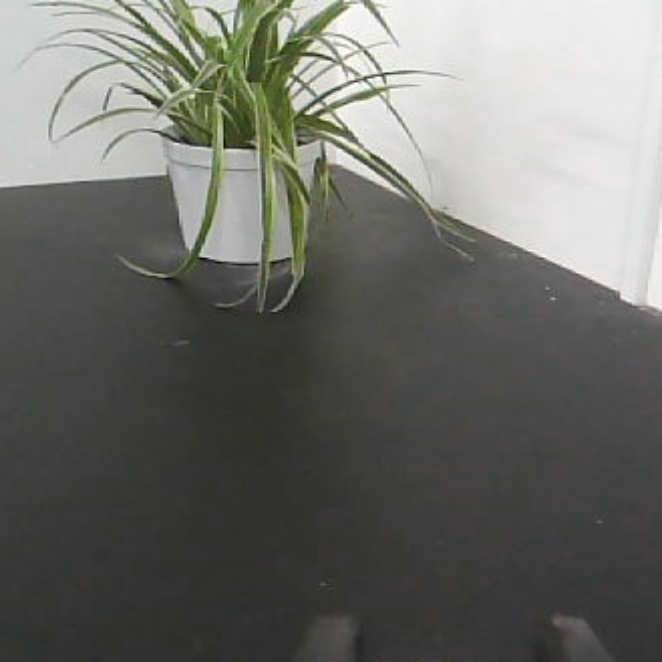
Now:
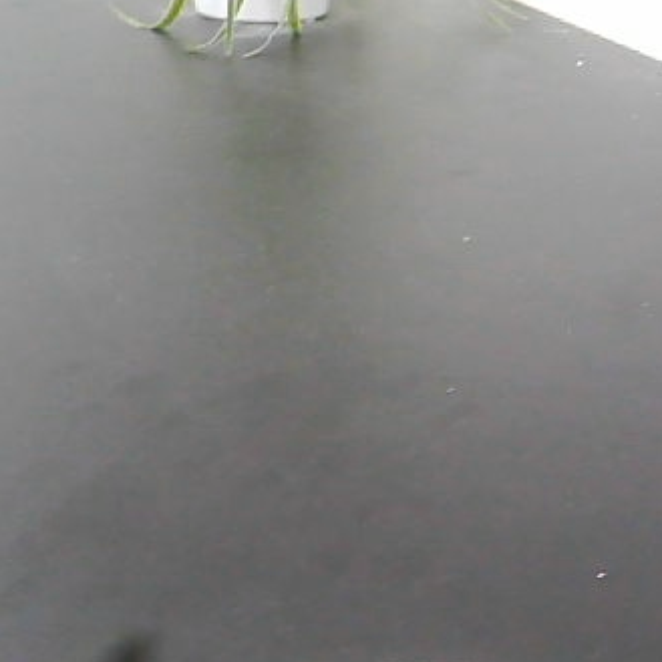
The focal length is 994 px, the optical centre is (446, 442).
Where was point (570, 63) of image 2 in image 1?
[545, 298]
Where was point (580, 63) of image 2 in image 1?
[553, 298]
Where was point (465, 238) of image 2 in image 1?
[594, 518]
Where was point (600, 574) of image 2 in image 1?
out of view
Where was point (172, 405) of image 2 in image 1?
out of view
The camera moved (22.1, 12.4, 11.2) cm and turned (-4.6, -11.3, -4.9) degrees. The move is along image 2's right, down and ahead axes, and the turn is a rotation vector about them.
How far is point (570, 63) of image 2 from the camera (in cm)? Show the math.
In image 1: (545, 298)
Lens distortion: small
With the camera's turn undone = (545, 298) rotated by (4.6, 11.3, 4.9) degrees = (769, 226)
Disparity in x = 769 - 570 = 199 px
Pixels from centre = 769 - 446 = 323 px
Depth = (focal length * move right - pixels from centre * move ahead) / disparity = (994 * 22.1 - 323 * 11.2) / 199 = (21967.4 - 3617.6) / 199 = 18349.8 / 199 = 92.2 cm
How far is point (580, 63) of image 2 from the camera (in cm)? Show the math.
In image 1: (553, 298)
Lens distortion: small
With the camera's turn undone = (553, 298) rotated by (4.6, 11.3, 4.9) degrees = (778, 226)
Disparity in x = 778 - 580 = 198 px
Pixels from centre = 778 - 446 = 332 px
Depth = (focal length * move right - pixels from centre * move ahead) / disparity = (994 * 22.1 - 332 * 11.2) / 198 = (21967.4 - 3718.4) / 198 = 18249 / 198 = 92.2 cm
